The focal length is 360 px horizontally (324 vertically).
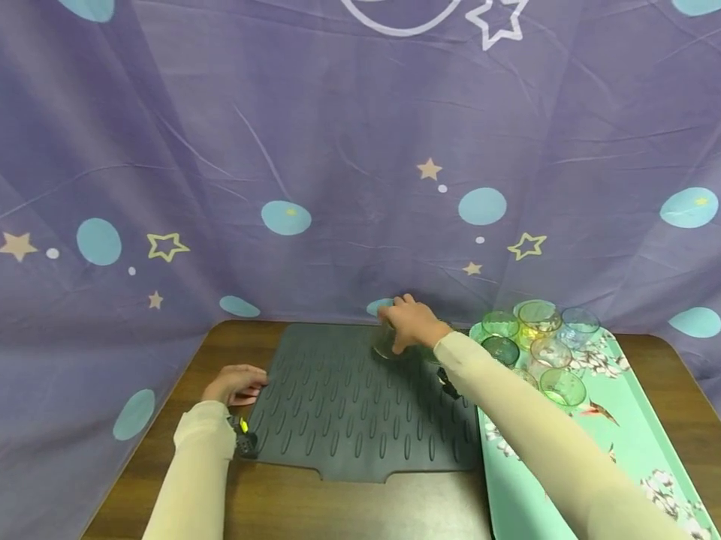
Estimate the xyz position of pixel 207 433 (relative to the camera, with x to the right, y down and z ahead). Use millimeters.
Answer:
(-188, 228, 477)

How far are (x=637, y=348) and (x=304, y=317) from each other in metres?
0.730

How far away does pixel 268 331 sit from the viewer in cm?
84.1

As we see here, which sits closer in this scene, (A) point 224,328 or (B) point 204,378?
(B) point 204,378

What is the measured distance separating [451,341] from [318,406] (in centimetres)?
31.9

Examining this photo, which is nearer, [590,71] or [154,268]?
[590,71]

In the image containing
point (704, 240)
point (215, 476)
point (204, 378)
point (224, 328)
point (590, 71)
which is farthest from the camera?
point (224, 328)

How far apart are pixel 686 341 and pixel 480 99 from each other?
0.684 m

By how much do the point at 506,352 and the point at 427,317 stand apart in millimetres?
209

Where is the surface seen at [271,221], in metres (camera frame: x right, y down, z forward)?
(-0.132, -0.083, 0.571)

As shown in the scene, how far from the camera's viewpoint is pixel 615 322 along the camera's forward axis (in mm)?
691

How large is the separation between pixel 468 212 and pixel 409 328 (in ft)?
0.730

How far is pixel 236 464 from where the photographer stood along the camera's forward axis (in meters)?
0.604

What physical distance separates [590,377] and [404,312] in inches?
16.05

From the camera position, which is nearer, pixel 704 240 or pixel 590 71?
pixel 590 71

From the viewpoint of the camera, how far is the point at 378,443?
0.600 meters

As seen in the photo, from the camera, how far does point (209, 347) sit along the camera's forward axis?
800 mm

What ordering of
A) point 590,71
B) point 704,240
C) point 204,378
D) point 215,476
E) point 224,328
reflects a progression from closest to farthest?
point 590,71 < point 215,476 < point 704,240 < point 204,378 < point 224,328

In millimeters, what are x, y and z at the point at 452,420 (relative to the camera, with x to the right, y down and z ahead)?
(162, 294, 611)

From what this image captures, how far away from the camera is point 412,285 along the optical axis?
27.05 inches

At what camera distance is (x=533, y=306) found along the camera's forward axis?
0.707 metres

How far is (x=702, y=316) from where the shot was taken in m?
0.594

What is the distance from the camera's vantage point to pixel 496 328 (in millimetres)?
732
